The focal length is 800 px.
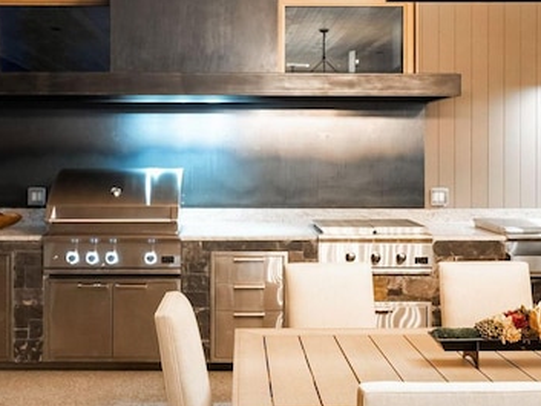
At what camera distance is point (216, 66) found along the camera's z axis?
15.5ft

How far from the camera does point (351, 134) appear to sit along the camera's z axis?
5098 millimetres

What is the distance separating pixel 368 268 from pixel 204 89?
1774 millimetres

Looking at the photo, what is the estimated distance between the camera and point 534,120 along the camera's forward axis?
16.9 ft

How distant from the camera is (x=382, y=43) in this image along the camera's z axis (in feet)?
16.8

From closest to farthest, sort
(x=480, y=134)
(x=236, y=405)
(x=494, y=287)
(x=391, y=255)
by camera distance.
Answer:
(x=236, y=405), (x=494, y=287), (x=391, y=255), (x=480, y=134)

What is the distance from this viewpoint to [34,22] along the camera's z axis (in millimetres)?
5016

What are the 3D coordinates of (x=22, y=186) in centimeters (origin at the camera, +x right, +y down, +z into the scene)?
(-157, -11, 499)

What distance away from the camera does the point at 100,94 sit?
442cm

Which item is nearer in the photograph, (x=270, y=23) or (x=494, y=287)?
(x=494, y=287)

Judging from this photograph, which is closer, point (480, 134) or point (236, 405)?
point (236, 405)

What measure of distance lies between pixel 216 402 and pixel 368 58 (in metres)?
2.41

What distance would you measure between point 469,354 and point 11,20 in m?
3.80

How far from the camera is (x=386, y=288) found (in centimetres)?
439

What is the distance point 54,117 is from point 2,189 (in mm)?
565

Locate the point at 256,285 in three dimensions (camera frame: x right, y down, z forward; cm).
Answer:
(-8, 45, 438)

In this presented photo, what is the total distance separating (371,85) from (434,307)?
4.21 feet

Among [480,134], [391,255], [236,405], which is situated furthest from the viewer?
[480,134]

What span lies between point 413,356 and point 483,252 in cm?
214

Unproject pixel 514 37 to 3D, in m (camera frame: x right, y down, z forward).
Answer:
(1.55, -1.05, 5.12)

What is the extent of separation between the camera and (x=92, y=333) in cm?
437

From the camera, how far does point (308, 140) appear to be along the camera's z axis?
16.7 ft
